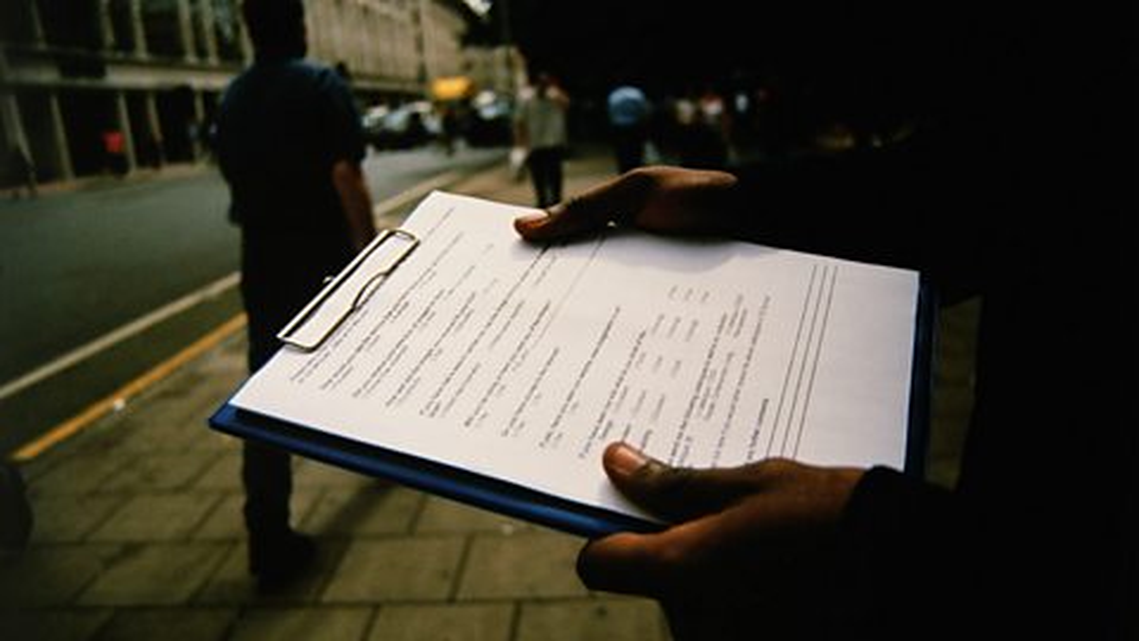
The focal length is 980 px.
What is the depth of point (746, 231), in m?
0.546
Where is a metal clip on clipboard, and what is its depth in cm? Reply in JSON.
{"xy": [347, 290], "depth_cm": 50.0}
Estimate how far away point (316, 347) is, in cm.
46.4
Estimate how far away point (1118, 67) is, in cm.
36.3
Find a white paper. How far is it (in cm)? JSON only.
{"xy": [603, 354], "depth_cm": 45.8}
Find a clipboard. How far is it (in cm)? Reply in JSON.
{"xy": [473, 480], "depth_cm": 40.8}
